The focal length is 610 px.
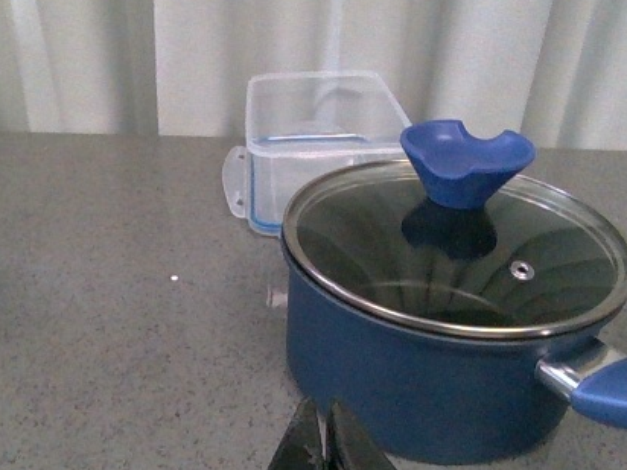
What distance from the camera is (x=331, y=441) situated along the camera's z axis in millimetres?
86

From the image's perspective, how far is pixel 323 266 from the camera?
0.271 m

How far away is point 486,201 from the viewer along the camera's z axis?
29.5 cm

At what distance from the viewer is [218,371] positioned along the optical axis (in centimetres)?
33.4

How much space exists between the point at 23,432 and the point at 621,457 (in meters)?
0.296

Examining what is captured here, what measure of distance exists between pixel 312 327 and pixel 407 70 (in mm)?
426

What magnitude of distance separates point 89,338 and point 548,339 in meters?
0.254

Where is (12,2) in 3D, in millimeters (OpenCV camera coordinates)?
(-296, -230, 584)

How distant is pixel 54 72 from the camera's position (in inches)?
24.36

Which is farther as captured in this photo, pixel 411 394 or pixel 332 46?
pixel 332 46

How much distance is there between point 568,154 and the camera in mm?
674

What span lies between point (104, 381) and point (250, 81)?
1.205 feet

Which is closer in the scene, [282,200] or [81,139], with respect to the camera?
[282,200]

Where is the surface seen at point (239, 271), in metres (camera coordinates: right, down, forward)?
(-0.053, 0.026, 0.428)

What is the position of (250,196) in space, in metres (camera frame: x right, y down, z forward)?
(-0.050, -0.029, 0.473)

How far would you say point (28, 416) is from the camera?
0.971 feet

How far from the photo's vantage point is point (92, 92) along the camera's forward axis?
63.7 centimetres

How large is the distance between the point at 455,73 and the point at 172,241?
0.350 metres

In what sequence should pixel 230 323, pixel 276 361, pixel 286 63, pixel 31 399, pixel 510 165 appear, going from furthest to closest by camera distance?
pixel 286 63 > pixel 230 323 > pixel 276 361 > pixel 31 399 > pixel 510 165

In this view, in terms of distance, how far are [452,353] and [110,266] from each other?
27.2 centimetres

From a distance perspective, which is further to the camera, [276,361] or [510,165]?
[276,361]

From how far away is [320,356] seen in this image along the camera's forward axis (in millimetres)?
288

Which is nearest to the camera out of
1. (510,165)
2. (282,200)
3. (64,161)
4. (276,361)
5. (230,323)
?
(510,165)
